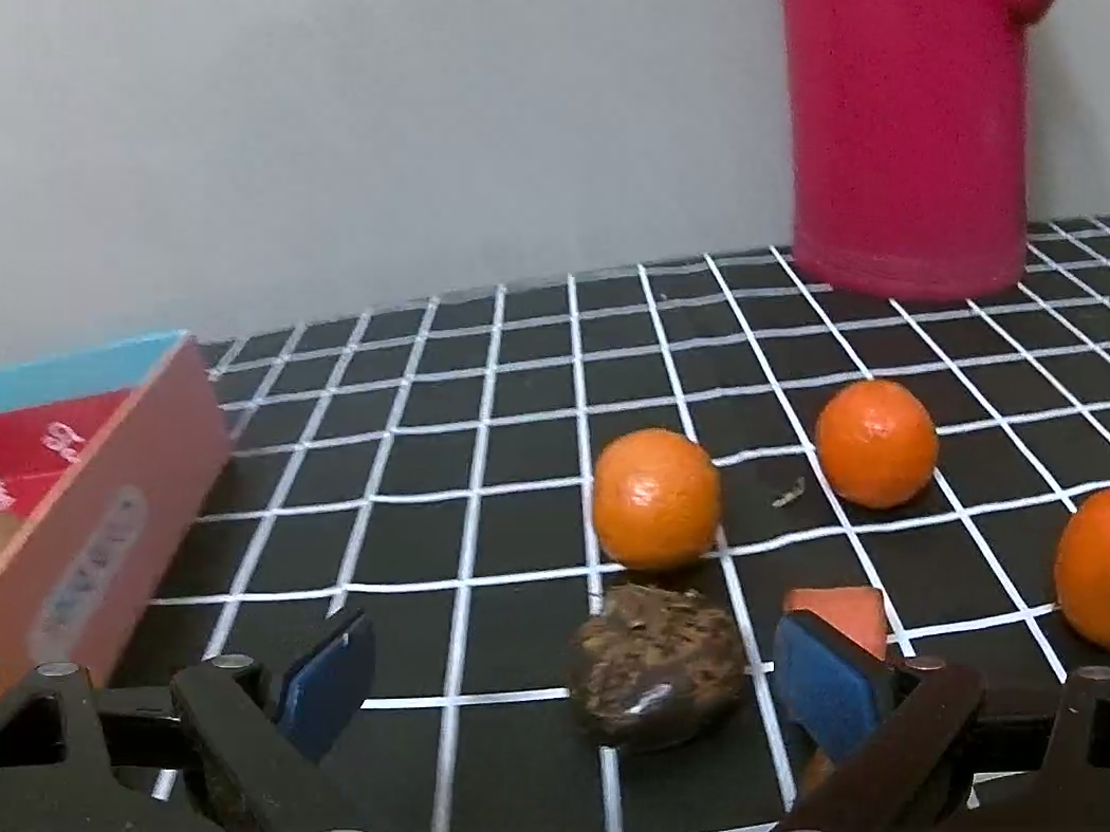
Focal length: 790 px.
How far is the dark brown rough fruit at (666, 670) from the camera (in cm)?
17.9
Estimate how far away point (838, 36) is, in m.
0.318
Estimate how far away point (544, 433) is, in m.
0.299
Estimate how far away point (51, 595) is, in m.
0.182
